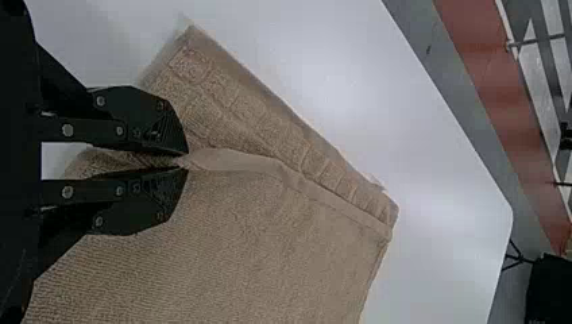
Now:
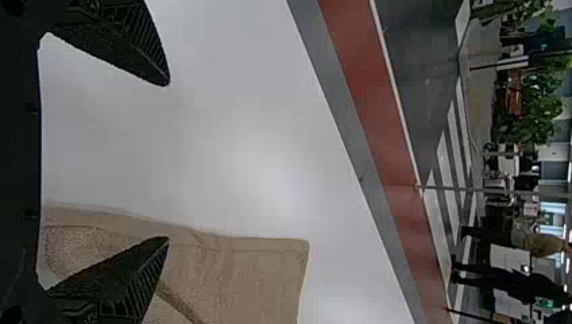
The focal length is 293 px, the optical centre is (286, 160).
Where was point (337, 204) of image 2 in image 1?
[346, 41]
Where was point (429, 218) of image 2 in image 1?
[528, 82]
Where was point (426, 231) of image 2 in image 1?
[525, 100]
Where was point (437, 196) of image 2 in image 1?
[540, 51]
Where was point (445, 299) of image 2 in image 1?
[552, 172]
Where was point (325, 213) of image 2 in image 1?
[324, 57]
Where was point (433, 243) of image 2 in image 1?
[535, 113]
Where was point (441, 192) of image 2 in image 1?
[546, 45]
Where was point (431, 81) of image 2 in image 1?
out of view
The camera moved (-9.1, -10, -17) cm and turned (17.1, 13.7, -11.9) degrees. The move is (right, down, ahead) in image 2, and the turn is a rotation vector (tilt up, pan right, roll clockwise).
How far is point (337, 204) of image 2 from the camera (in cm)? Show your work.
Match in image 1: (346, 41)
Lens distortion: small
With the camera's turn undone = (346, 41) rotated by (-17.1, -13.7, 11.9) degrees = (286, 142)
Disparity in y = 142 - 204 = -62 px
Pixels from centre = 142 - 160 = -18 px
Depth = (focal length * move down - pixels from centre * move ahead) / disparity = (293 * (-10) - (-18) * (-17)) / (-62) = (-2930 - 306) / (-62) = -3236 / (-62) = 52.2 cm
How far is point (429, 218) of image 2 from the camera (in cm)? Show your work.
Match in image 1: (528, 82)
Lens distortion: small
With the camera's turn undone = (528, 82) rotated by (-17.1, -13.7, 11.9) degrees = (427, 212)
Disparity in y = 212 - 218 = -6 px, too small to triangulate
Depth by eye: about 404.7 cm
